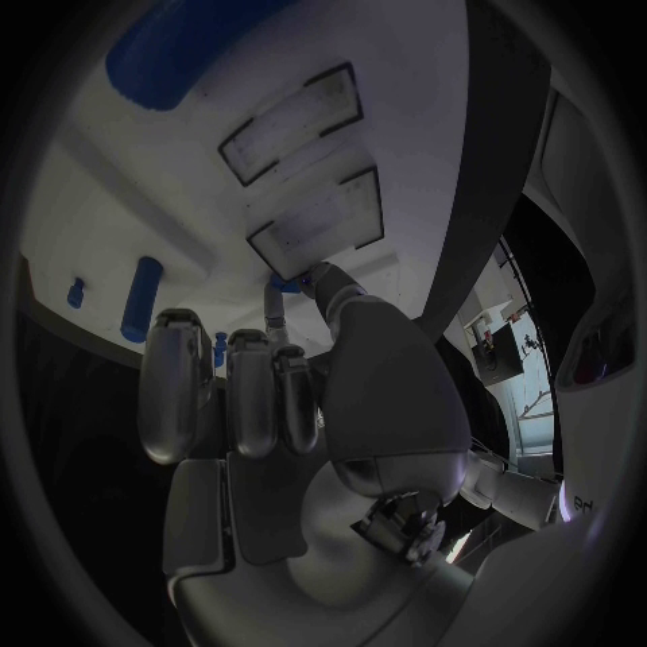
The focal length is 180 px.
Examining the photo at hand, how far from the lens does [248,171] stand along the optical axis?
63 mm

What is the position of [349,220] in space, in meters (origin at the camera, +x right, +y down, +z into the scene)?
(0.016, -0.042, 0.087)

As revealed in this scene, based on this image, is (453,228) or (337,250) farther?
(453,228)

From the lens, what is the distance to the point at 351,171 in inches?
2.63

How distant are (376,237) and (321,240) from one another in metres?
0.032

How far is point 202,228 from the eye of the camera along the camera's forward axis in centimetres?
8.9

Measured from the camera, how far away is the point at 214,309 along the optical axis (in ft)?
0.508

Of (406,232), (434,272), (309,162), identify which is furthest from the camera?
(434,272)

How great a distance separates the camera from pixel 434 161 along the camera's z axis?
0.079 meters

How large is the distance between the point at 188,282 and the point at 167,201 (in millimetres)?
46

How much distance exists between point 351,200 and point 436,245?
11.4cm

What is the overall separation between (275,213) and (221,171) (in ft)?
0.107

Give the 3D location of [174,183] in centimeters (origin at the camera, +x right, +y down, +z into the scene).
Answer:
(-7.1, -5.6, 6.3)

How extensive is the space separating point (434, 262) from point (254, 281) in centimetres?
17.5

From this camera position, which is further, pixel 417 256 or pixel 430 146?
pixel 417 256

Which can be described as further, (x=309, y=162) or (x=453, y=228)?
(x=453, y=228)

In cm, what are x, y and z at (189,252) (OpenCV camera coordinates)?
(-7.6, -3.3, 8.8)

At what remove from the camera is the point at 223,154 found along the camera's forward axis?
0.176 ft

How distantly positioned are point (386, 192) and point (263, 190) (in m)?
0.072

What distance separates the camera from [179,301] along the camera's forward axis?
0.379ft

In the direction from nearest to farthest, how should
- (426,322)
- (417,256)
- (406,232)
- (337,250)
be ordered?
(337,250) → (406,232) → (417,256) → (426,322)

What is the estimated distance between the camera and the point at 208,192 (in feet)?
0.242

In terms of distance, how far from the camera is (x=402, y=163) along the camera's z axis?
8.1cm
